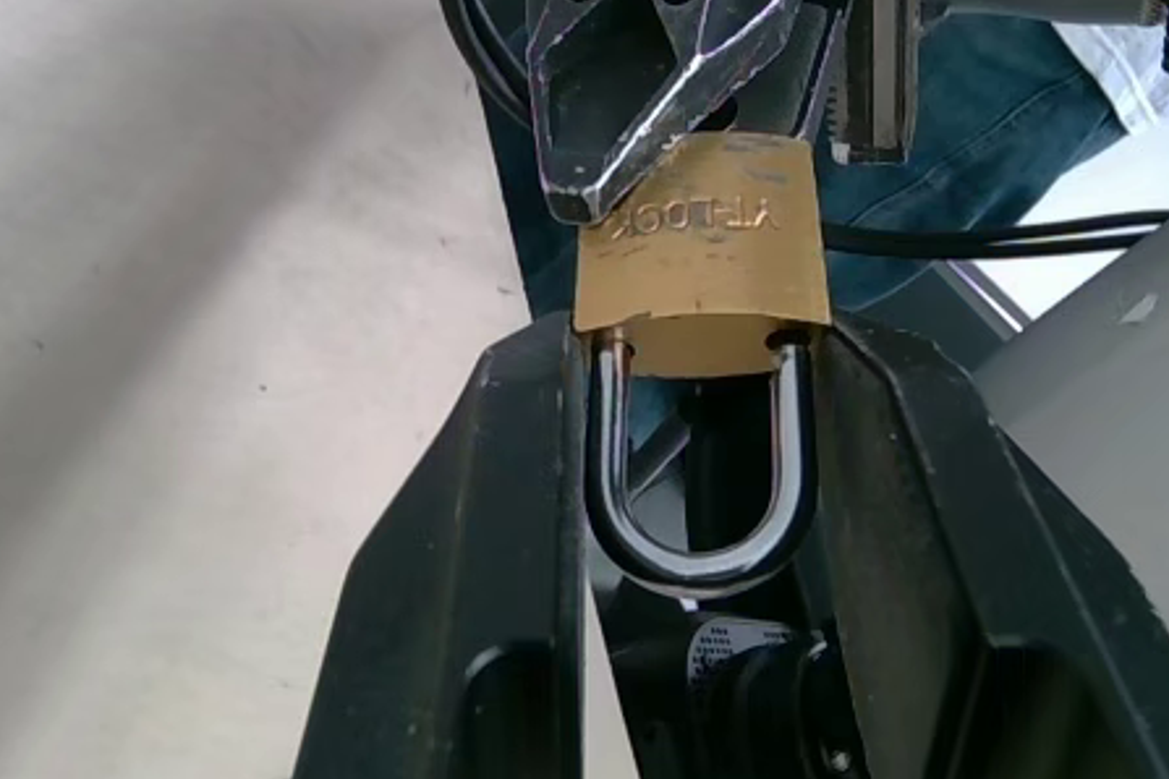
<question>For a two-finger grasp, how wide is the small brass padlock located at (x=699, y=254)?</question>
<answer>~2.3 cm.</answer>
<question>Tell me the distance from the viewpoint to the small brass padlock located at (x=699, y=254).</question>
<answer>~9.5 cm.</answer>
